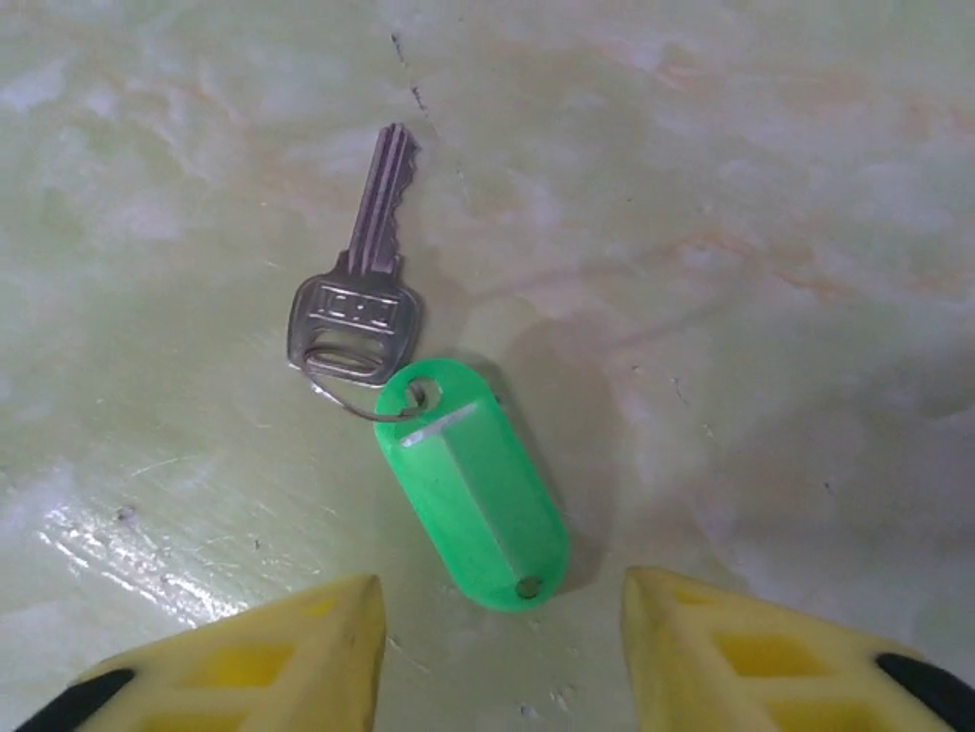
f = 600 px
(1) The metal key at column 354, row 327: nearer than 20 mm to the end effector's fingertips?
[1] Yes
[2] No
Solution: 2
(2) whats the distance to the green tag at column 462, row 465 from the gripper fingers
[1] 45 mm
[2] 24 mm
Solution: 2
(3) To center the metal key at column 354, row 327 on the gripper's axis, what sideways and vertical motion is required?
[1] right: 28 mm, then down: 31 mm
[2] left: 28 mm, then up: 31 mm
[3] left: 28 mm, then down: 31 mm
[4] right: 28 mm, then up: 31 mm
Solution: 2
